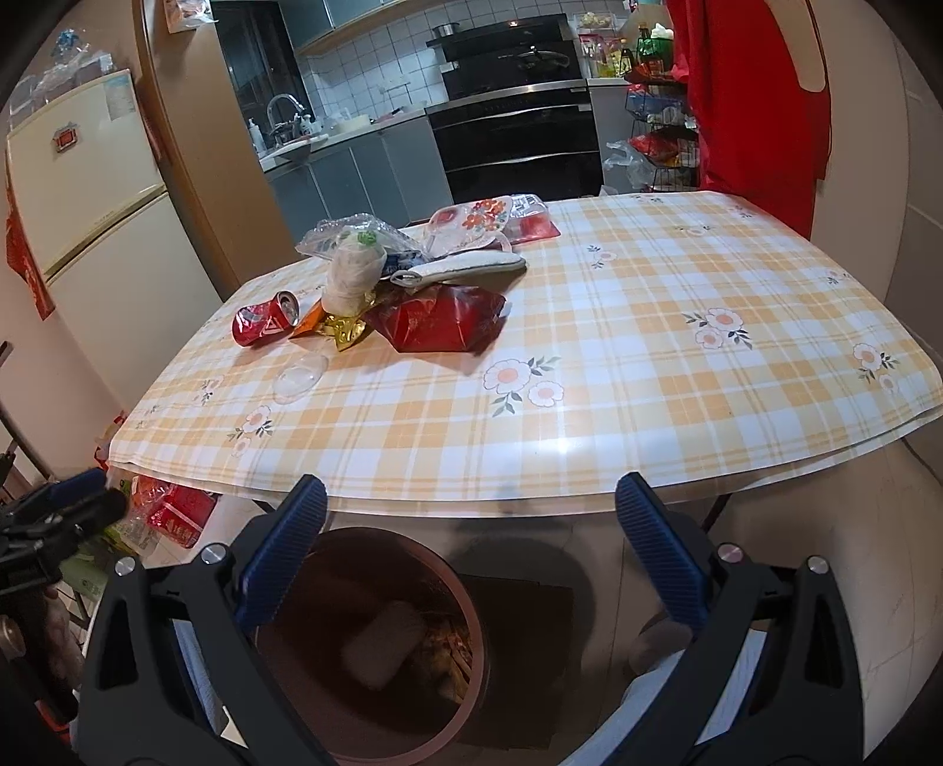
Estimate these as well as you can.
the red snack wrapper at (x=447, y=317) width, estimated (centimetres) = 6.5
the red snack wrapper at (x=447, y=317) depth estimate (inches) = 12.6
